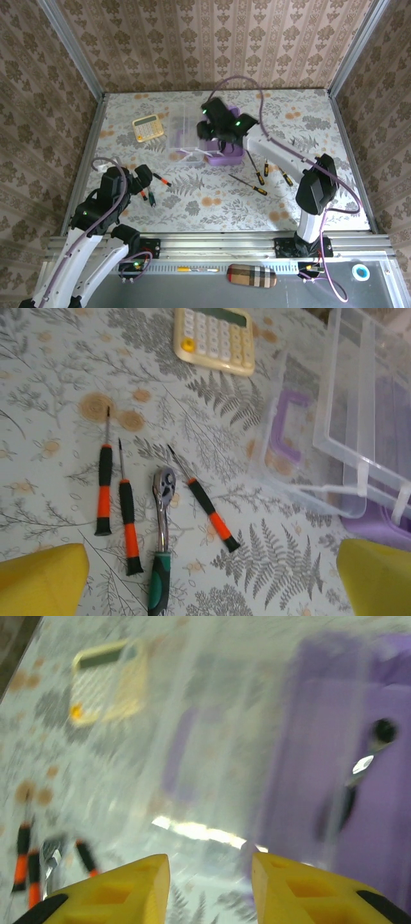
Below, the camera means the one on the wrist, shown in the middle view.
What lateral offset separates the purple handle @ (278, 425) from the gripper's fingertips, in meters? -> Right: 0.105 metres.
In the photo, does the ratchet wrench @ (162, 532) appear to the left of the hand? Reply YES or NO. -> YES.
